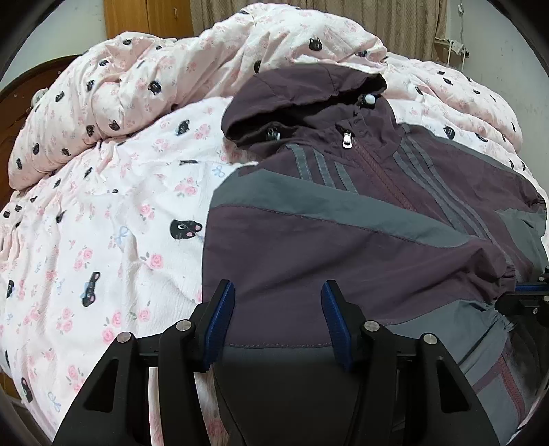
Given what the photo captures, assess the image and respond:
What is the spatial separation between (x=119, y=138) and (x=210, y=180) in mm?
336

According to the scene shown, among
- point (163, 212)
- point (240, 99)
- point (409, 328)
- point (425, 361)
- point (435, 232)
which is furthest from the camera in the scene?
point (240, 99)

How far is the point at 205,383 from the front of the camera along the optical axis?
8.4cm

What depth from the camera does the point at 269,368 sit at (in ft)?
0.30

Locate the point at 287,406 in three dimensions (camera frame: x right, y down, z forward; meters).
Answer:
(0.006, 0.087, 0.078)

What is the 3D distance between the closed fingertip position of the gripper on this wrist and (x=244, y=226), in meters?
0.04

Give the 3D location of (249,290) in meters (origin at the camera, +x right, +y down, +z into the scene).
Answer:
(-0.014, 0.033, 0.114)

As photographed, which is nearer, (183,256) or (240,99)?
(183,256)

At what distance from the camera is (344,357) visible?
7.0 cm

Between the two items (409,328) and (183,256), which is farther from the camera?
(183,256)

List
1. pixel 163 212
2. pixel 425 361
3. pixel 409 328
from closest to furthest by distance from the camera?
pixel 425 361
pixel 409 328
pixel 163 212

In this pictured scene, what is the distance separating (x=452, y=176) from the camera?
0.17m

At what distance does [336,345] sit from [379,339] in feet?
0.07

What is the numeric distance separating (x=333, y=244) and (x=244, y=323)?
69 mm

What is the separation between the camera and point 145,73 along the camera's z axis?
10.20 inches

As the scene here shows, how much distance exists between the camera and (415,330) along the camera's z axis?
0.10 meters

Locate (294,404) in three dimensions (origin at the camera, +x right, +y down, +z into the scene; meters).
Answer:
(0.010, 0.087, 0.079)

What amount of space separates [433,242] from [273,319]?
126 millimetres

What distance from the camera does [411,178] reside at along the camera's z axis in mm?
169

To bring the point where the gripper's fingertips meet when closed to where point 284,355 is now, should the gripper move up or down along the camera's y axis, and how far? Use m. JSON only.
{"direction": "down", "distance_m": 0.030}

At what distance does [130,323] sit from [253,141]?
21.0cm

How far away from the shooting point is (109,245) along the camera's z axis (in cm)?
15.0

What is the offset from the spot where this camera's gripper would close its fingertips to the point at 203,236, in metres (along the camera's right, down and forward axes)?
(-0.054, -0.031, 0.022)

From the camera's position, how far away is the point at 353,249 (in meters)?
0.12

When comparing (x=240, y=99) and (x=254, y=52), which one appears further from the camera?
(x=254, y=52)

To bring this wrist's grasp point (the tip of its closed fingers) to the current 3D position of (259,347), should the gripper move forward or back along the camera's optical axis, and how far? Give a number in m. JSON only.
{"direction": "back", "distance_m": 0.033}

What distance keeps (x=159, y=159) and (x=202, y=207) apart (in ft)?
0.48
